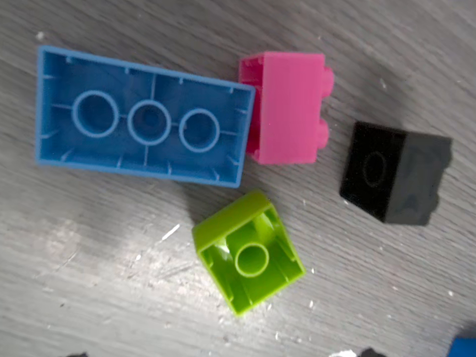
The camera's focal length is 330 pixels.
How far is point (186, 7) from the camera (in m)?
0.116
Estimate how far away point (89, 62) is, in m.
0.099
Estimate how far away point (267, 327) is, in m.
0.161
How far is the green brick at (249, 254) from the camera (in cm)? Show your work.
Physical size ≈ 3.6 cm
Endpoints: (222, 210), (274, 293)
Apparent size = √((274 - 222)² + (293 - 210)²) = 98 px
Distance = focal length · physical size / apparent size = 330 · 3.6 / 98 = 12.1 cm
